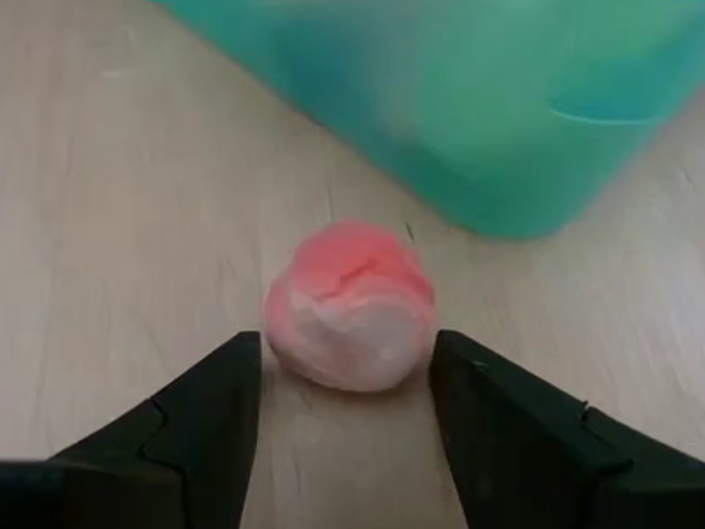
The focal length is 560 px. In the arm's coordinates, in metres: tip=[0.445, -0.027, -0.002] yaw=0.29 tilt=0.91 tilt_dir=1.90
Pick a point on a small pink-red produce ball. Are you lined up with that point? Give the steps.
Small pink-red produce ball: at (350, 317)
Where the gripper would land, going straight down: (341, 359)
Gap right in the image ~ 0.001 m
Gap up in the image ~ 0.001 m
Image right, in the arm's axes = (cos(yaw), sin(yaw)) = (cos(0.29), sin(0.29)) = (0.958, 0.286)
Image up, in the arm's axes = (-sin(yaw), cos(yaw)) = (-0.286, 0.958)
Move = gap right * image right + gap up * image up = 0.001 * (0.958, 0.286) + 0.001 * (-0.286, 0.958) = (0.001, 0.001) m
Target = tip + move = (0.445, -0.027) + (0.001, 0.001) = (0.446, -0.026) m
Length of the move = sqrt(0.001**2 + 0.001**2) = 0.001 m
Lined up (within 0.02 m)? 0.001 < 0.02, so yes
